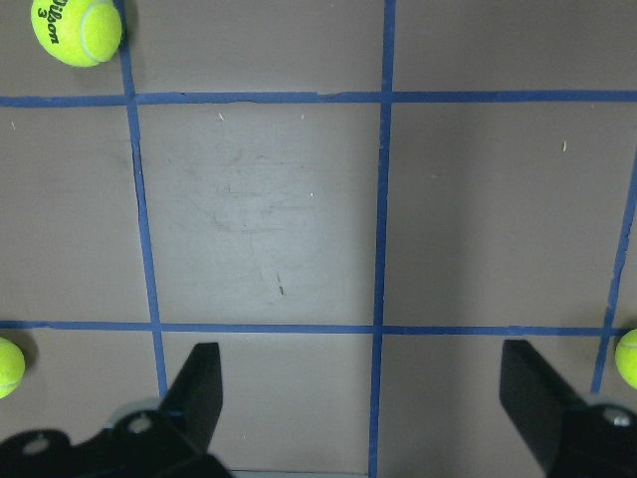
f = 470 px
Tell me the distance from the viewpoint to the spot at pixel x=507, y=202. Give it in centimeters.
Estimated at 44.9 cm.
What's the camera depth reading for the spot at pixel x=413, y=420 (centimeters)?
It's about 52.5 cm away.
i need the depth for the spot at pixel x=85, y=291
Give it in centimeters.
It's roughly 49.1 cm from the lens.
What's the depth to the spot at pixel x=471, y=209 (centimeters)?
Depth: 45.2 cm.
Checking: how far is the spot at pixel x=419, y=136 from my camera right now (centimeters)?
43.3 cm.
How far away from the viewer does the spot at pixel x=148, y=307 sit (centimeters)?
Approximately 49.4 cm.
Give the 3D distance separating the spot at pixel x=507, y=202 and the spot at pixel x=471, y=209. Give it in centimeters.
It's about 3.4 cm.
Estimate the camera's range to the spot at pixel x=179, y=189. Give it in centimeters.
That's 45.6 cm.
